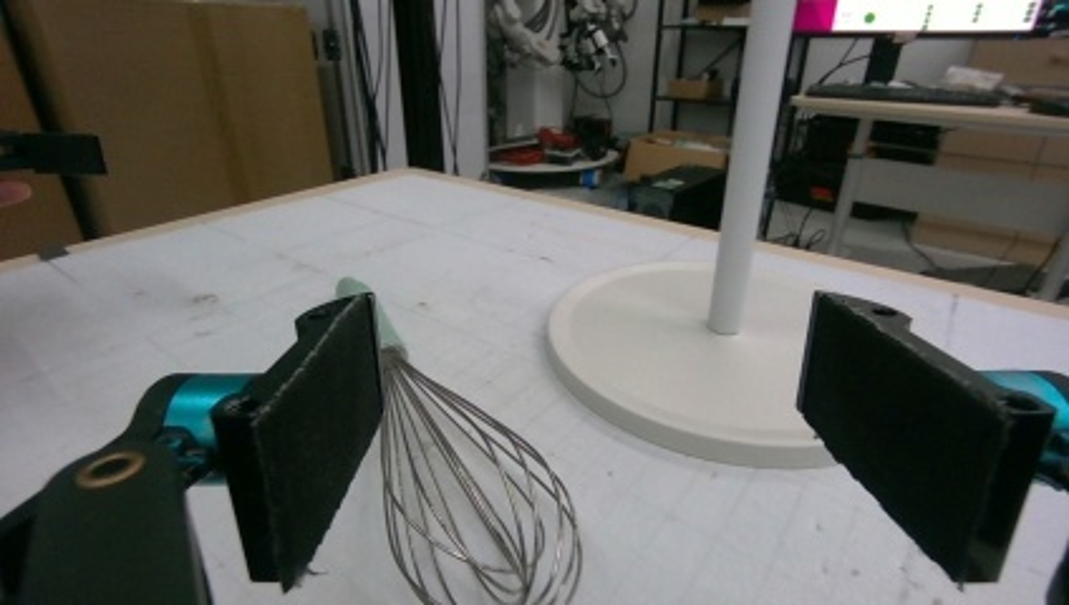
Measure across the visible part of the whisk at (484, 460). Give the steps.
Actual span ≈ 7.0 cm
Edge pixels: (381, 460), (543, 460)
Span in the image = 543 - 381 = 162 px
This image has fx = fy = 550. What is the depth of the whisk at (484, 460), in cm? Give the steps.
Distance from the camera = focal length * actual span / span in the image = 550 * 7.0 / 162 = 23.8 cm
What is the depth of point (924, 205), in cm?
177.2
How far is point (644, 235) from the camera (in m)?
0.51
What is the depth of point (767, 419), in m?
0.25
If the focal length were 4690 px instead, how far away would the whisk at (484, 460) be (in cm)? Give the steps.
Distance from the camera = focal length * actual span / span in the image = 4690 * 7.0 / 162 = 202.7 cm
